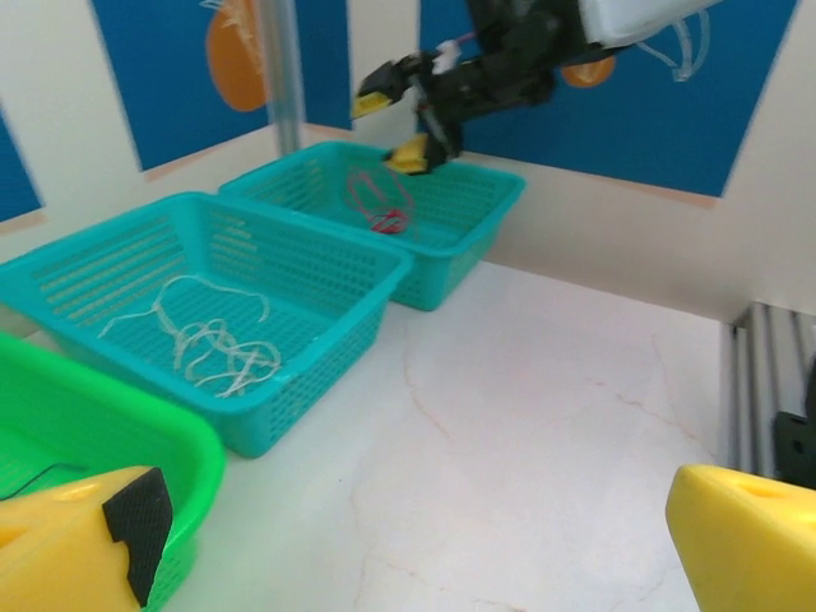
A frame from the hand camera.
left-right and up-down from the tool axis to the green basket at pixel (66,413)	27 cm left; 17 cm down
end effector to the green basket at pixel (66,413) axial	24 cm
